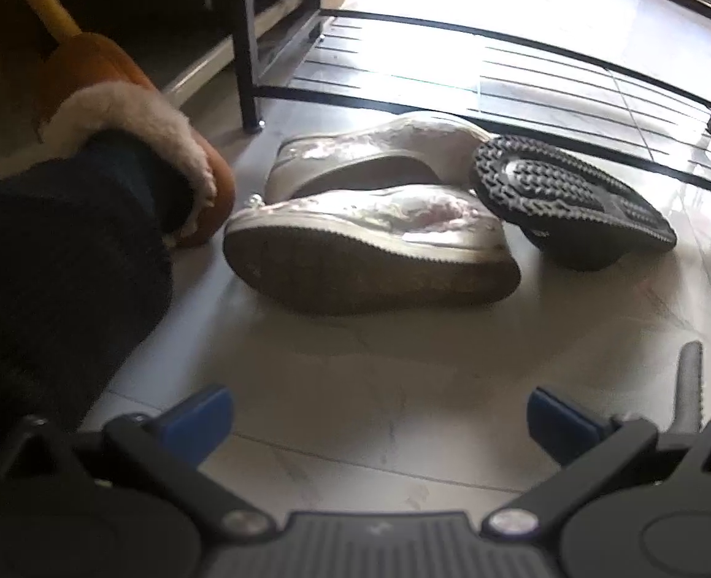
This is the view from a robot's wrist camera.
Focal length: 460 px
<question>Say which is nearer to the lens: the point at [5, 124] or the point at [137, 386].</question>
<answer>The point at [137, 386].</answer>
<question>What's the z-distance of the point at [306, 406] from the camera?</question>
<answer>32 cm.</answer>
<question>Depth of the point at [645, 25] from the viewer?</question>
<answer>111 cm.</answer>
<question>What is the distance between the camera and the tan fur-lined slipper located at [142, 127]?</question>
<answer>33 cm.</answer>
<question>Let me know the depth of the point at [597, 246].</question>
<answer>36 cm.</answer>
